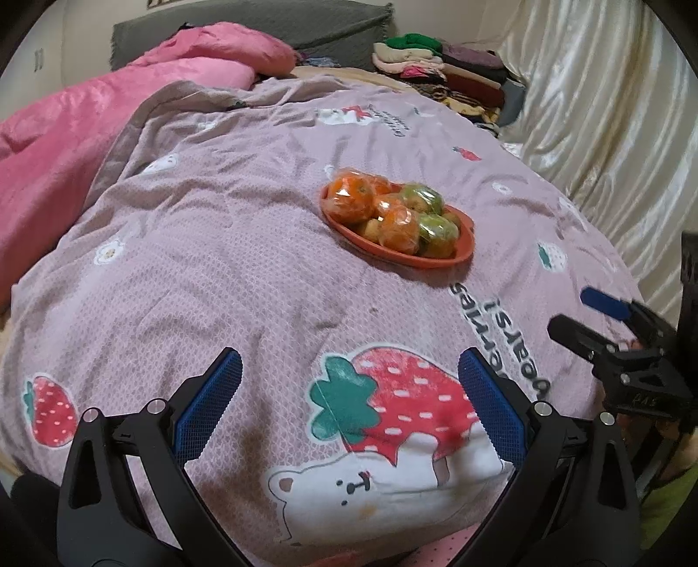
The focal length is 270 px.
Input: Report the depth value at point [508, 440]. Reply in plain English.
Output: The distance from the camera to point [508, 440] comes out to 0.062 meters.
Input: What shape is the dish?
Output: Oval
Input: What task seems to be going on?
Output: Handling wrapped fruit in a dish
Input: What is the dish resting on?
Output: A bed with a pinkish patterned cover
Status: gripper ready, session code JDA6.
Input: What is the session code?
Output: The session code is JDA6.
